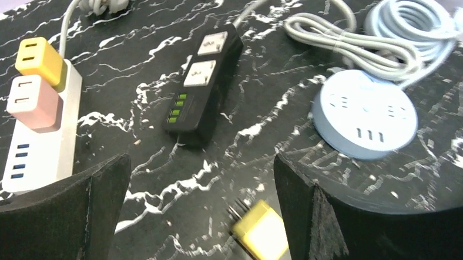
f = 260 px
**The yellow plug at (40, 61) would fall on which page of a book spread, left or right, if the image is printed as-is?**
Left

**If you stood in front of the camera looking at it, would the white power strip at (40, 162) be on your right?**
Yes

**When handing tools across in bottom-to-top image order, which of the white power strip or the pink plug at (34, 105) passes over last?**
The pink plug

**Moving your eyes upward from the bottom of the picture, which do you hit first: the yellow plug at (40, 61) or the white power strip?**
The white power strip

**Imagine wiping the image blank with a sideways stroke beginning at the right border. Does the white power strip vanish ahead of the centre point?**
No

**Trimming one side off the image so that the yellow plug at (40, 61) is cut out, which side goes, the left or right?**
Left

